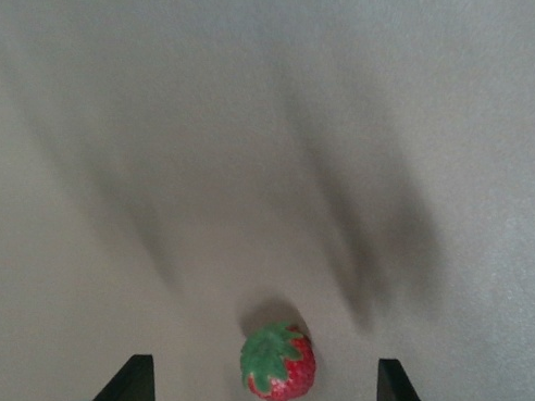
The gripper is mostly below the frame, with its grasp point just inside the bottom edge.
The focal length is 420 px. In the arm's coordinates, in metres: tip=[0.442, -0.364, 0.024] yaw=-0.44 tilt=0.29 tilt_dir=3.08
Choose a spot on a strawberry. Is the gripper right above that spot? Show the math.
Strawberry: at (278, 362)
Where the gripper would land: (269, 379)
Error right in the image ≈ 0.003 m
Error up in the image ≈ 0.006 m
Image right, in the arm's axes = (cos(yaw), sin(yaw)) = (cos(-0.44), sin(-0.44)) = (0.905, -0.426)
Image up, in the arm's axes = (-sin(yaw), cos(yaw)) = (0.426, 0.905)
Move = error right × image right + error up × image up = 0.003 × (0.905, -0.426) + 0.006 × (0.426, 0.905) = (0.005, 0.004) m
Goal = tip + move = (0.442, -0.364) + (0.005, 0.004) = (0.447, -0.360) m
Length of the move = √(0.005² + 0.004²) = 0.006 m
Lined up (within 0.02 m)? 0.006 < 0.02, so yes
